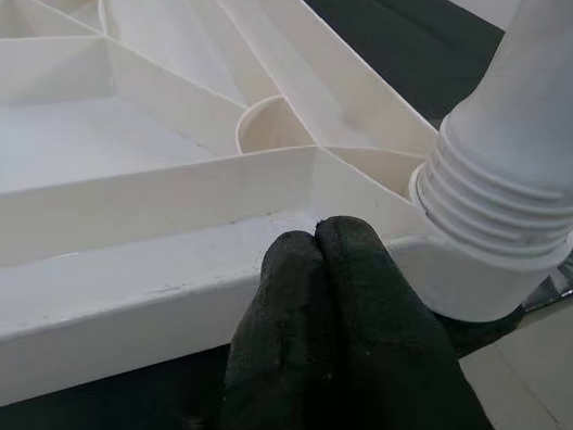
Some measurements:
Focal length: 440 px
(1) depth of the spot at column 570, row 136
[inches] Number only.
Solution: 5.2
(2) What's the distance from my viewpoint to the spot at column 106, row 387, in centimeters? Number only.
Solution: 14.8
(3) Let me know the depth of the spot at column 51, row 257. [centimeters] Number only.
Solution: 16.6
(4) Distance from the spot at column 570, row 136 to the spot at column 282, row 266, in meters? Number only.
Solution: 0.108
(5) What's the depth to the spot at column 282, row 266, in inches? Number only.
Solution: 3.1
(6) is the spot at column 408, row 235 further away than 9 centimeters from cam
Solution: Yes.
